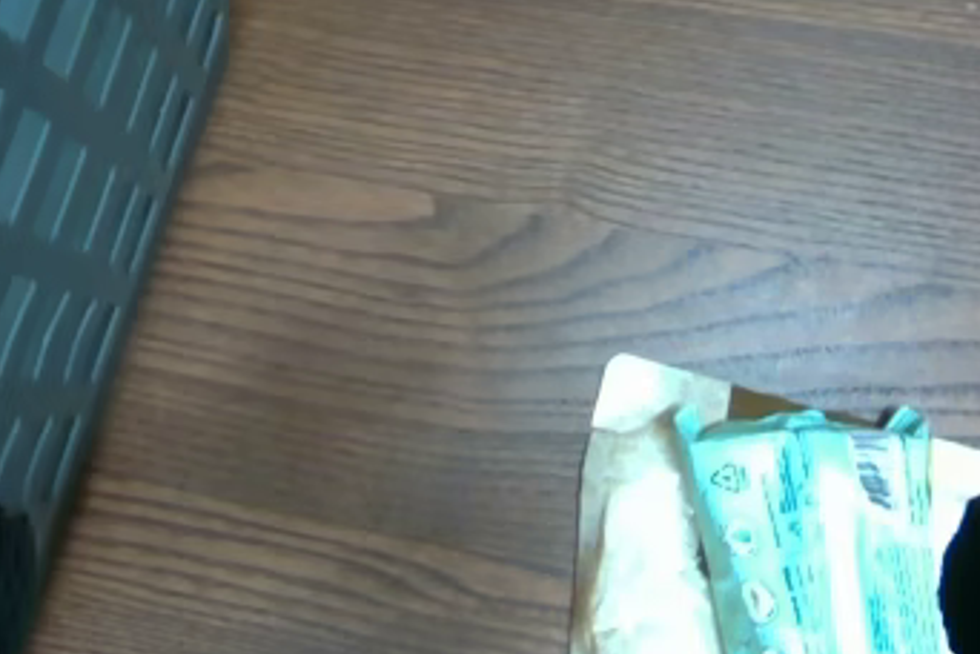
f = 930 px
[INFO] sideways alignment to the green packet at column 812, row 486: right 0.108 m
[INFO] the green packet at column 812, row 486 offset from the fingertips along pointing direction: 0.149 m
